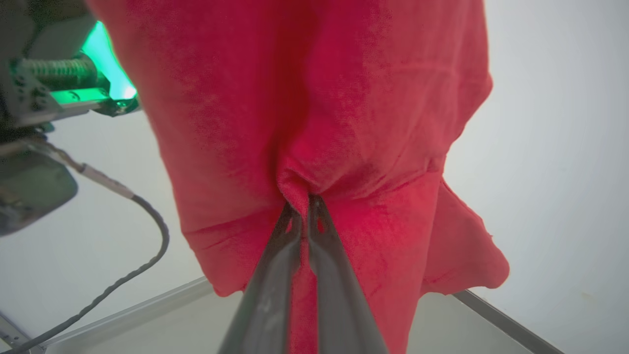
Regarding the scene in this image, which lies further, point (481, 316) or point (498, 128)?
point (481, 316)

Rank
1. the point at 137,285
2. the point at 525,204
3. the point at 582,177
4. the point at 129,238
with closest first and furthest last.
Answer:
the point at 582,177 < the point at 525,204 < the point at 129,238 < the point at 137,285

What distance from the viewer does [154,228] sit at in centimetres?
60.6

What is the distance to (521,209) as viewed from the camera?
18.31 inches

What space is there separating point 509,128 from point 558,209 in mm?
168

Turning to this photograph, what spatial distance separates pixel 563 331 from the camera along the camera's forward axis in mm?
460

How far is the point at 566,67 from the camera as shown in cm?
33.9

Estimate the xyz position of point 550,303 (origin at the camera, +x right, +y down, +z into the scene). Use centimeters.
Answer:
(48.1, 22.5, 46.8)

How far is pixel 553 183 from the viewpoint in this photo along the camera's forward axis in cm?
40.3

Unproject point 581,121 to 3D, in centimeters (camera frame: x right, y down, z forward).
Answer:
(40.5, -11.0, 34.5)

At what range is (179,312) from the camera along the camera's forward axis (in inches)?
40.78

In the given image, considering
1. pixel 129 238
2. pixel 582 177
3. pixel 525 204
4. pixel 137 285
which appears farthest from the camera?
pixel 137 285

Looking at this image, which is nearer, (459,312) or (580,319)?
(580,319)

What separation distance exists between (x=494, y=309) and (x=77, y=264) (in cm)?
104.8

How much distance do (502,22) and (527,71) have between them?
9.4 centimetres

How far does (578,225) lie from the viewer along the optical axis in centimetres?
38.8

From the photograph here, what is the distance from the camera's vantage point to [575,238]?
0.40 metres

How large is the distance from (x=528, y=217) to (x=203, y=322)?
1069 mm

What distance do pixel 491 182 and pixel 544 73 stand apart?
21.5 centimetres

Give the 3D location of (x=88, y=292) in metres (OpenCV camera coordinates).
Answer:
(-0.590, 0.258, 0.599)

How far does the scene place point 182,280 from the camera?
1.06 m

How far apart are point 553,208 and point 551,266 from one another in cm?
12.2
